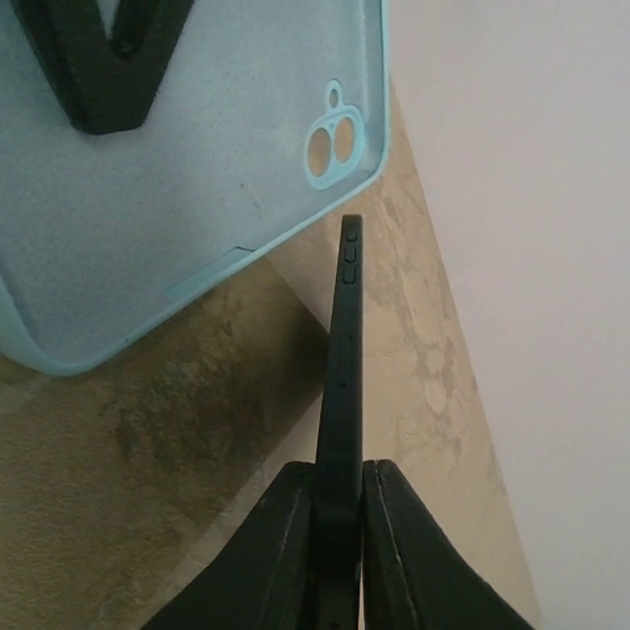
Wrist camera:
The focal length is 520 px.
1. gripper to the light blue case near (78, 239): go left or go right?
Left
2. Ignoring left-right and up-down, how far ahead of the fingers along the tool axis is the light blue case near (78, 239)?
About 3.2 cm
